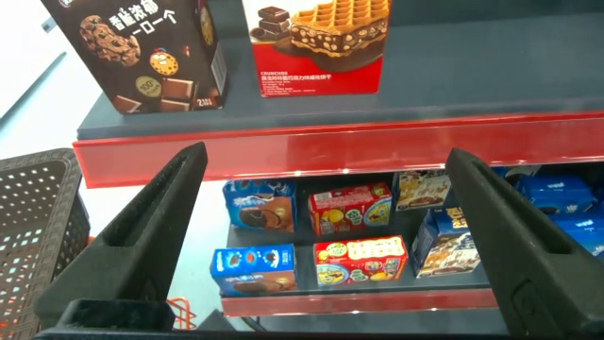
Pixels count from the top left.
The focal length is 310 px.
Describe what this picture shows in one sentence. A gripper's two dark fingers reach toward store-style shelves with red edges that hold colorful boxes of packaged snacks, with a dark basket off to the left.
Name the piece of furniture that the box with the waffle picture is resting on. The upper shelf
Seen from the camera, which is farther off, the spot at pixel x=562, y=178 or the waffle box @ x=316, y=47? Use a full sentence. Seen from the camera, of the spot at pixel x=562, y=178 and the waffle box @ x=316, y=47 the further one is the spot at pixel x=562, y=178.
Please tell me the depth of the cookie box @ x=132, y=52 as seen from the camera. Roughly is fine. Use a full sentence. The depth at the cookie box @ x=132, y=52 is 0.19 meters.
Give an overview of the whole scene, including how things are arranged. Shelving with red front edges holds snack boxes on two levels, with a brown box and a red box on top and smaller blue, red and dark boxes below. A dark perforated basket sits at the left edge. The black fingers of a gripper frame the view from both sides.
